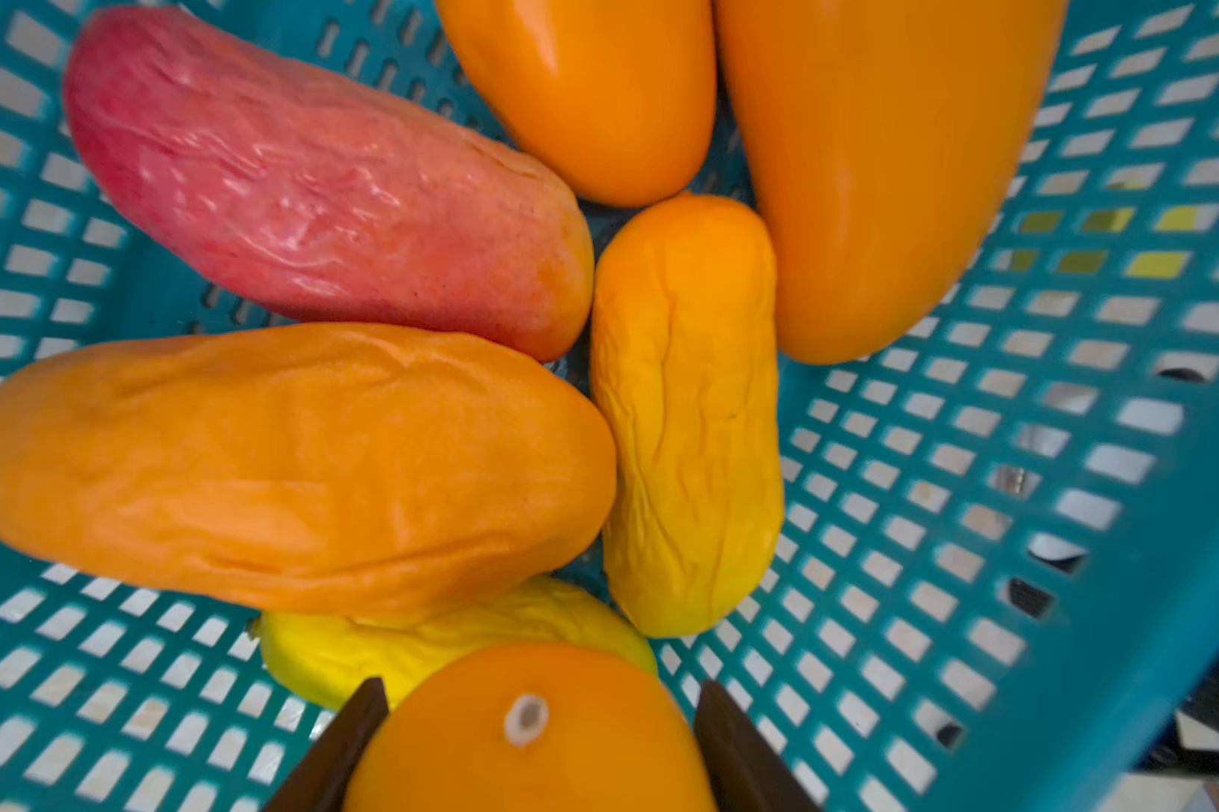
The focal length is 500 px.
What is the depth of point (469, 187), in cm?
10.2
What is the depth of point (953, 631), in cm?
11.3
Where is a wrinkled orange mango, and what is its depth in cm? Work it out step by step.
Position in the image: (685, 350)
Edges: (678, 198), (695, 633)
Size in the image = sqrt((695 - 678)^2 + (633 - 198)^2) = 435 px
Actual size: about 10.3 cm
Distance = focal length * actual size / size in the image = 500 * 10.3 / 435 = 11.8 cm
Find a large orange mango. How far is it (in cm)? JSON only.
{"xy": [366, 472], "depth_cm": 9.0}
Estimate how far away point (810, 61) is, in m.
0.106
